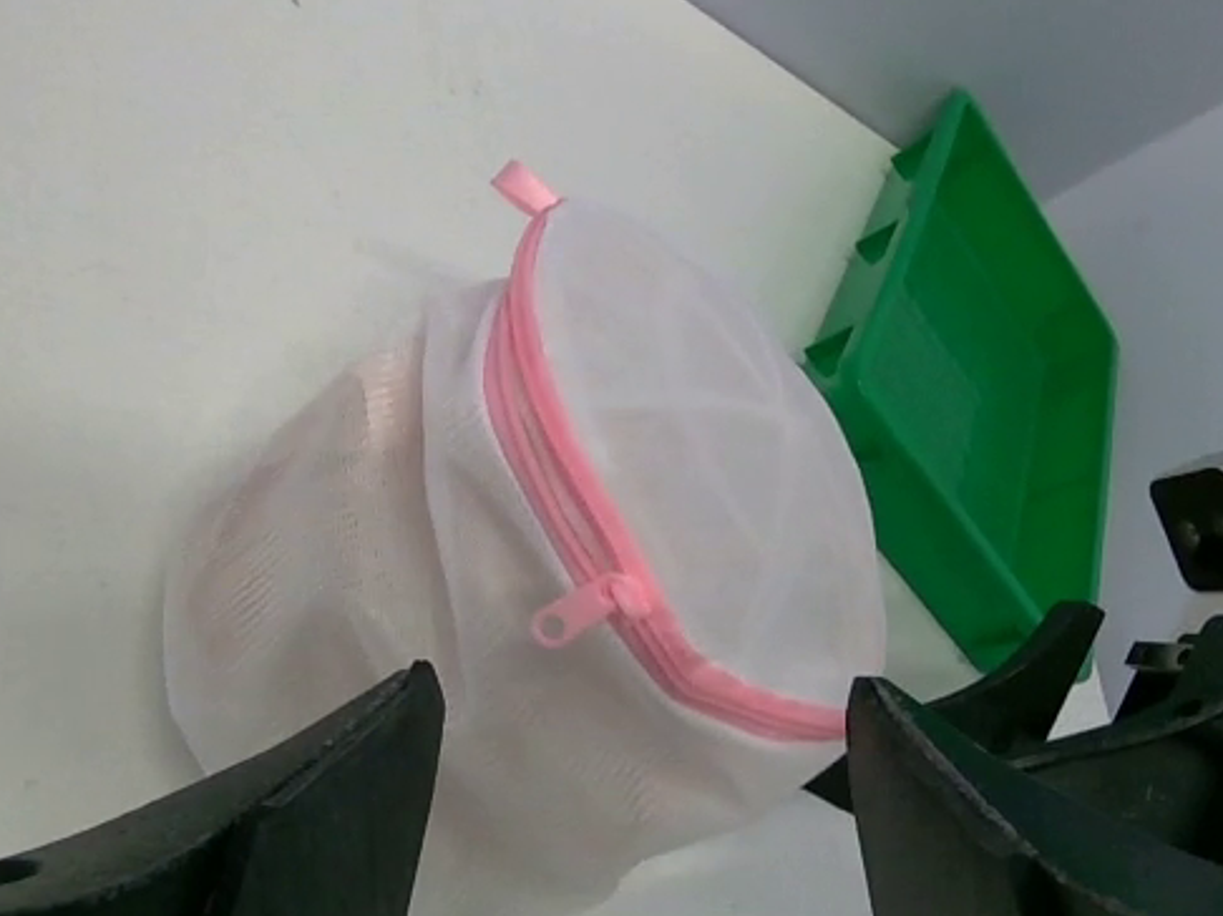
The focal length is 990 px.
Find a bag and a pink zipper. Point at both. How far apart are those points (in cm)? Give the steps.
Bag: pixel (587, 499), depth ≈ 19.7 cm
Pink zipper: pixel (615, 592), depth ≈ 19.4 cm
Difference across the image ≈ 1.9 cm
Depth difference = 19.7 - 19.4 = 0.3 cm
Straight-line distance = sqrt(difference across the image^2 + depth difference^2) = sqrt(1.9^2 + 0.3^2) = 1.9 cm
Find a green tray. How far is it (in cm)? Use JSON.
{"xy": [962, 361], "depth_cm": 72.3}
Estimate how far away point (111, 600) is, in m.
0.271
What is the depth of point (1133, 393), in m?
0.795
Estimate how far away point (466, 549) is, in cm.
20.5
